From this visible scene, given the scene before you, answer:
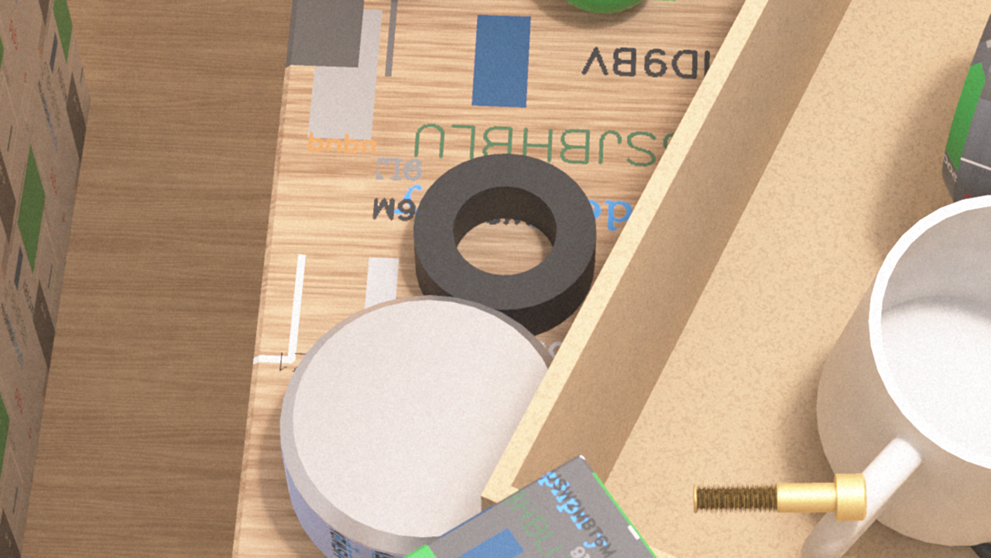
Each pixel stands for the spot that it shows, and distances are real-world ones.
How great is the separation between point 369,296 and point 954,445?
0.207 m

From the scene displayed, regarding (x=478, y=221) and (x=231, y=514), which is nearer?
(x=478, y=221)

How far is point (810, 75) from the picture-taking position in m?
0.865

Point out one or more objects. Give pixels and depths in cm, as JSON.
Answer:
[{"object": "bolt", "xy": [791, 497], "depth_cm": 70.3}]

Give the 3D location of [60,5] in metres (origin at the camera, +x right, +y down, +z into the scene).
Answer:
(-0.293, -0.184, 1.800)

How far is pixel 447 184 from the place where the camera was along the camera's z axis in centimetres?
83.0

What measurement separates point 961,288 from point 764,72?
0.088 m

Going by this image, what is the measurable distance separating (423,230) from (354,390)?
0.069 metres

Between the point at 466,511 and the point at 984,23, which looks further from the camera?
the point at 984,23

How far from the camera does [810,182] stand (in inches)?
33.43

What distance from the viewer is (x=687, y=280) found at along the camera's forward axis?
0.795 meters

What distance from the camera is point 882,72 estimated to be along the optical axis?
87.1cm

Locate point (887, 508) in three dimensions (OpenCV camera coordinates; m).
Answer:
(0.113, 0.066, 0.767)

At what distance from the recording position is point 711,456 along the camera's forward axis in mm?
800

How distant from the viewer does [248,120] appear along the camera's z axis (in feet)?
6.275

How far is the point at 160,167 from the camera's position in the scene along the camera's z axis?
189.2 cm

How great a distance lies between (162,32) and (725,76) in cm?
126.8

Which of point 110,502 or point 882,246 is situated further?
point 110,502
